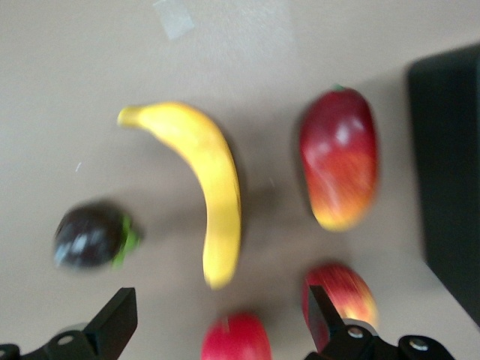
Your fingertips get to the banana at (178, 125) if you move the hand 4.1 centimetres to the left, 10.2 centimetres up and 7.9 centimetres forward.
Relative to the jaws, the side-to-side position of the red apple at (237, 337) is 0.5 centimetres to the right.
Along where the gripper points, the separation between its tips and the red apple at (237, 337) is 12.0 centimetres.
In the camera picture, the jaws need to travel toward the red apple at (237, 337) by going down.
